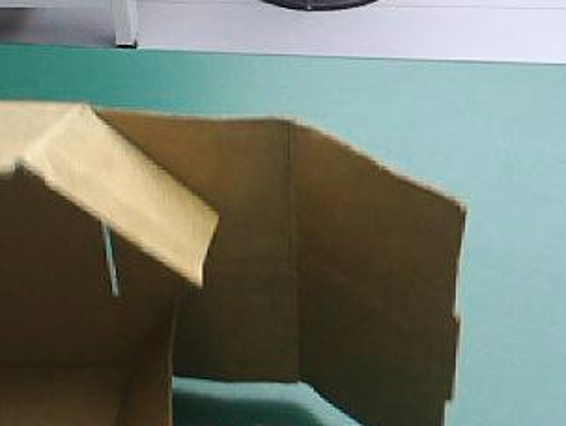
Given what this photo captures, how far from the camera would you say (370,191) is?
0.406m

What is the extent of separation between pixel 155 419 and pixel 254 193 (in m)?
0.124

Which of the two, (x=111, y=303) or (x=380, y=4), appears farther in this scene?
(x=380, y=4)

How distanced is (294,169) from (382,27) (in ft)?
7.586

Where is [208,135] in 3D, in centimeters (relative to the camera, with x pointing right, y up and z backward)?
(-3.4, 3.5, -42.1)

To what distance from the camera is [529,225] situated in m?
0.664

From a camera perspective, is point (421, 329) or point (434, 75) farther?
point (434, 75)

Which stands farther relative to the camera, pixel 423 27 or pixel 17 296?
pixel 423 27

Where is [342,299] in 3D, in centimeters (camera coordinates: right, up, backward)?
(3.0, -4.3, -45.9)

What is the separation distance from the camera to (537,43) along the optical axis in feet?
8.499

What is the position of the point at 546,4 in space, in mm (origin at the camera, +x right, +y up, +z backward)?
(757, 599, -2756)

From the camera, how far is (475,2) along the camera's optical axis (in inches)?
109.07

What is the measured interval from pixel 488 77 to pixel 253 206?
428 mm

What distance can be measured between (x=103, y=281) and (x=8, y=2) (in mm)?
2167

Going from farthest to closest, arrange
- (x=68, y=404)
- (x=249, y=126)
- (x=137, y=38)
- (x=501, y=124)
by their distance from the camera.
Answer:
(x=137, y=38), (x=501, y=124), (x=68, y=404), (x=249, y=126)

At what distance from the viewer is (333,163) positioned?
1.344 ft

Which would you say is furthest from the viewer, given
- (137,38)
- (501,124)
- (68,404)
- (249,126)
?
(137,38)

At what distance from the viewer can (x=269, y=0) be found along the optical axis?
2775mm

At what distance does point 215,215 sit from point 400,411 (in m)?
0.144

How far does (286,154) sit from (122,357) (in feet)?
0.612

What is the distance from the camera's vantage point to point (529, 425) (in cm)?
53.1

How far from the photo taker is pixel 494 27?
2.660 metres

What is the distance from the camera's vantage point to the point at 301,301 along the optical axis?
1.588 feet
